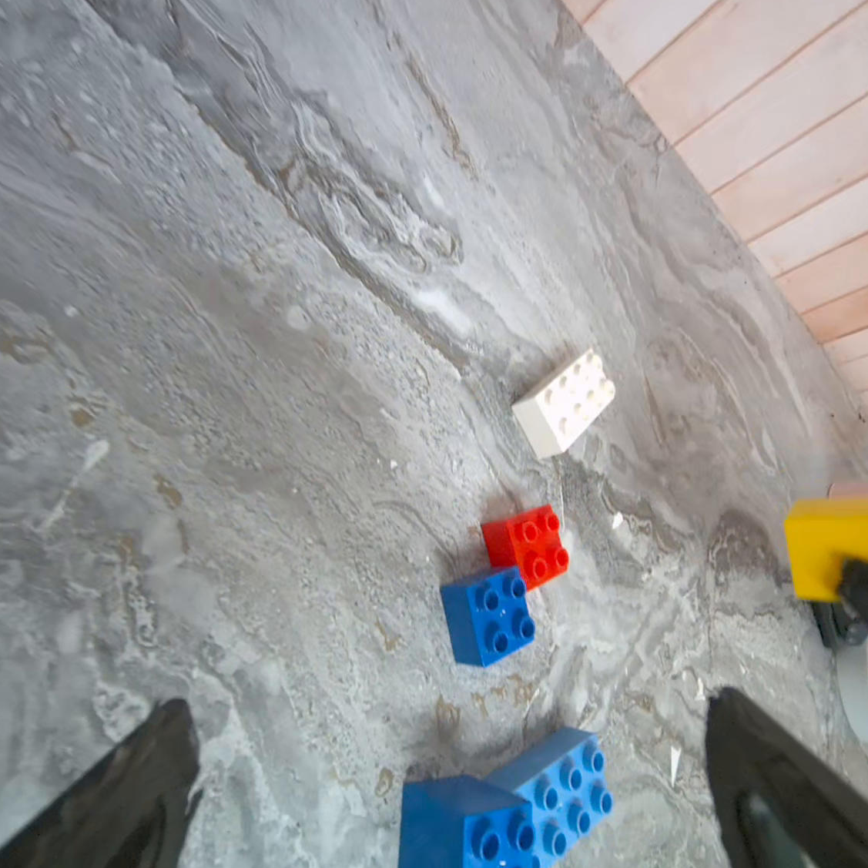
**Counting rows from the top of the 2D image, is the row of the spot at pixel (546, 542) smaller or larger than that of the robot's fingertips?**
smaller

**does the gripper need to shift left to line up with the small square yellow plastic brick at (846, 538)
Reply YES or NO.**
NO

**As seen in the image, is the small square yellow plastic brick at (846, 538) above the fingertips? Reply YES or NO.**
YES

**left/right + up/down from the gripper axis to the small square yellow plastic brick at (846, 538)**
right: 15.0 cm, then down: 3.8 cm

